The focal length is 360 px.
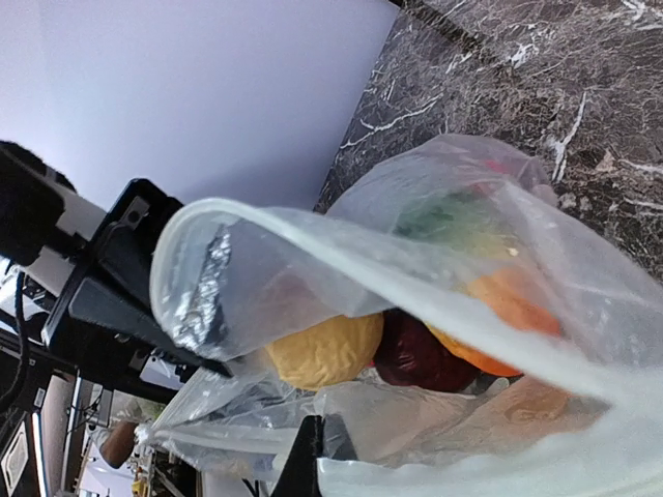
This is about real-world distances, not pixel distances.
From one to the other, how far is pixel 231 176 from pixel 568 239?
1.936 feet

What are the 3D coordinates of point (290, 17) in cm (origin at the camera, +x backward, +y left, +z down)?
(-59.1, 6.1, -45.4)

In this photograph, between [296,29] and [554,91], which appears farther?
[296,29]

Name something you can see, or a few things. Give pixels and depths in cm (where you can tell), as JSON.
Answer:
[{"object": "orange fruit", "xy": [497, 302]}, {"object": "maroon fruit", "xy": [414, 357]}, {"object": "yellow fruit", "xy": [326, 352], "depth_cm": 11.8}]

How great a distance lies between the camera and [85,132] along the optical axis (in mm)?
546

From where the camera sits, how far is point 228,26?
0.568 meters

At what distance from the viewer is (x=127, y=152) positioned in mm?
582

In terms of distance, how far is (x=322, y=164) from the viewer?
2.230ft

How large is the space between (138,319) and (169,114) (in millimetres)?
584

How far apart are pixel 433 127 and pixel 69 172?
638 mm

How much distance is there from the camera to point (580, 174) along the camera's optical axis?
6.94 inches

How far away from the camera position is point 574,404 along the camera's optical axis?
0.424ft

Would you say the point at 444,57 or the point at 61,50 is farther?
the point at 61,50

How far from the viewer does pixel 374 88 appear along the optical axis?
22.33 inches

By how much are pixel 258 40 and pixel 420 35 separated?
30.8 cm

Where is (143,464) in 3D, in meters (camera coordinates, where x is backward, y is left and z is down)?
(-2.932, 1.874, 2.257)

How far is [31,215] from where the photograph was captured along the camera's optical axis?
108mm

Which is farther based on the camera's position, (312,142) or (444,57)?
(312,142)
